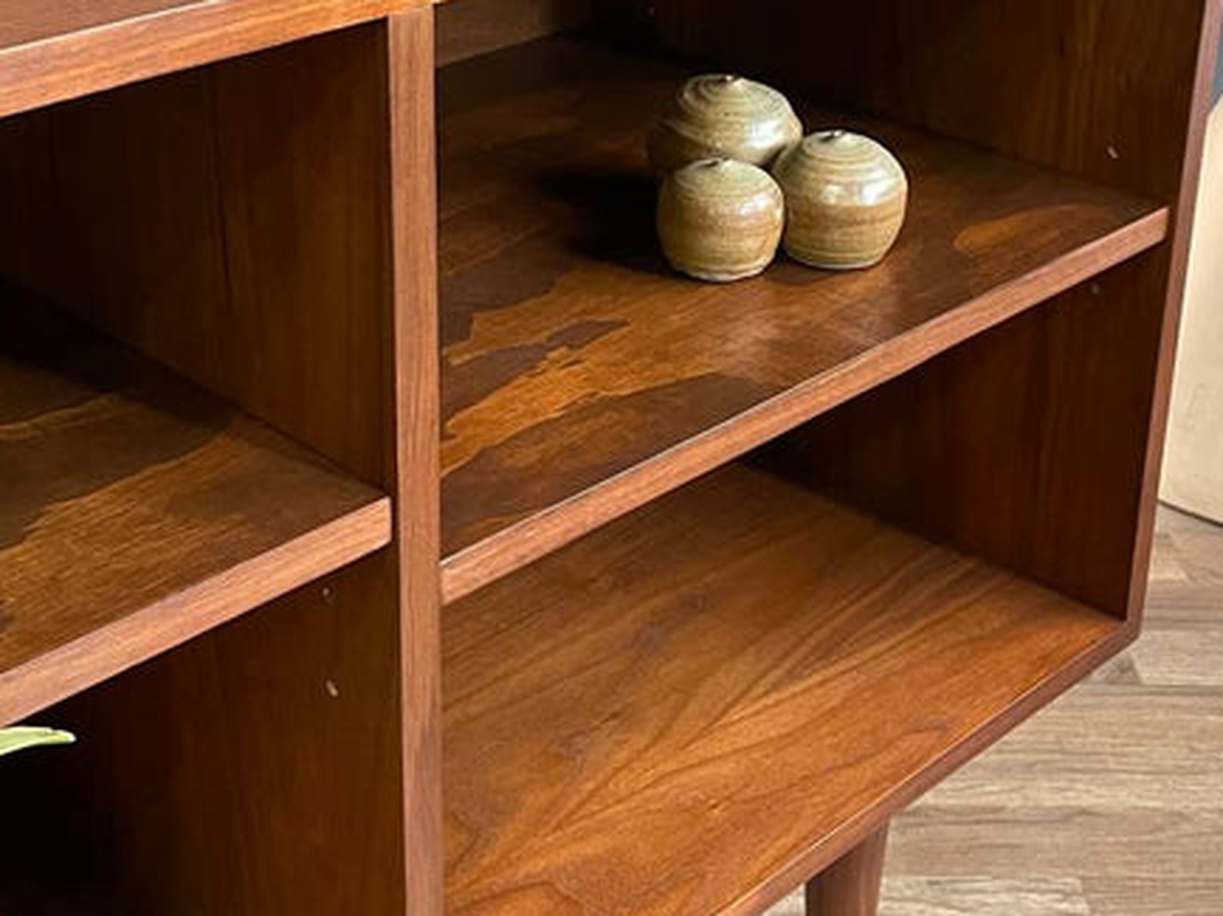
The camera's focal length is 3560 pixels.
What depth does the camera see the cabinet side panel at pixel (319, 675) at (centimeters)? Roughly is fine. 147 cm
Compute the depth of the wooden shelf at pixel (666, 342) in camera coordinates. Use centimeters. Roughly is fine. 160 cm
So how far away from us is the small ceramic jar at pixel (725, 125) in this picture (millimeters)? 1691 mm
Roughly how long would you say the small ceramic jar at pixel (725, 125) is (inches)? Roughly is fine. 3 in
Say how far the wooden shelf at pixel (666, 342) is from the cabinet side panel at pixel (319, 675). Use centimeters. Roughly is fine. 24 cm
